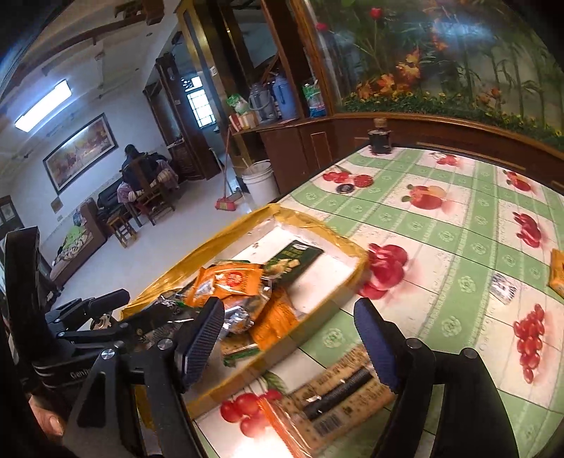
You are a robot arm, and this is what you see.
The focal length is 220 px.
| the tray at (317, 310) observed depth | 0.18 m |
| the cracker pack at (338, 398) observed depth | 0.13 m |
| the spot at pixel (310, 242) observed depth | 0.29 m |
